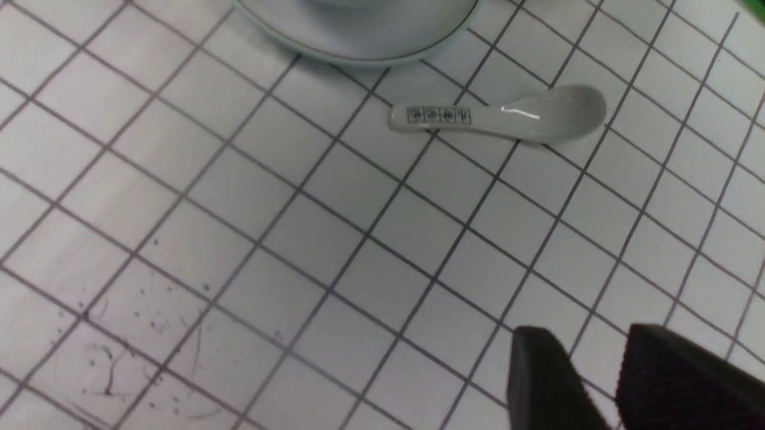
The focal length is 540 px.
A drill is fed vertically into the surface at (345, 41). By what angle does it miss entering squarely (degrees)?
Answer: 16
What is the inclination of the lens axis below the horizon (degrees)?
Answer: 72
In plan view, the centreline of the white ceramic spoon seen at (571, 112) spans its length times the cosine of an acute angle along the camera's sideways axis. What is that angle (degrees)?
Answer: 2
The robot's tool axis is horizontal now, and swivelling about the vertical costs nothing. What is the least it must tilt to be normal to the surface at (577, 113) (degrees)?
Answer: 61
